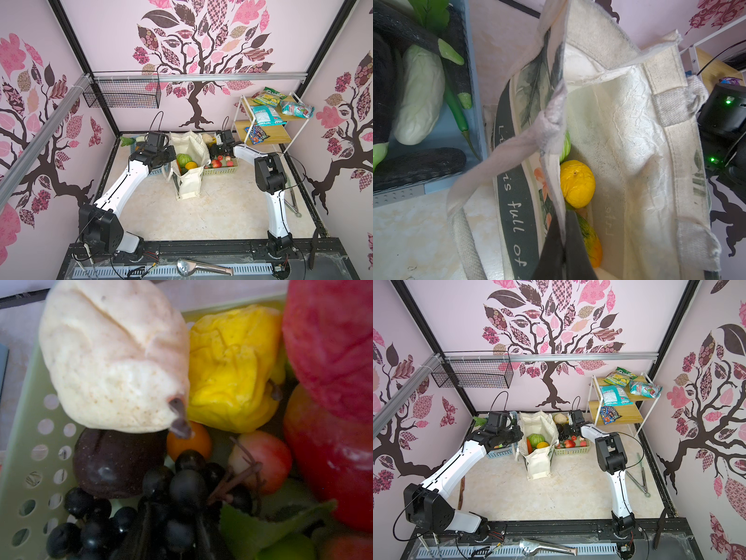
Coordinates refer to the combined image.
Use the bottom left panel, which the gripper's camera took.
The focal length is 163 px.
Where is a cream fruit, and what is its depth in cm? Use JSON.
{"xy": [112, 361], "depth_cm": 5.4}
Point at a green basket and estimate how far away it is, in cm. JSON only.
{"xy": [21, 456], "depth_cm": 9.2}
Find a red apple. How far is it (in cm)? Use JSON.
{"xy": [354, 381], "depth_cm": 4.7}
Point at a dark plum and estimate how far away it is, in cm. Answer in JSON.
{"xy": [117, 461], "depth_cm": 9.2}
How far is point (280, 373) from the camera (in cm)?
8.3
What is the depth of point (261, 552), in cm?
8.5
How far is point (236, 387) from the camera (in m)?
0.071
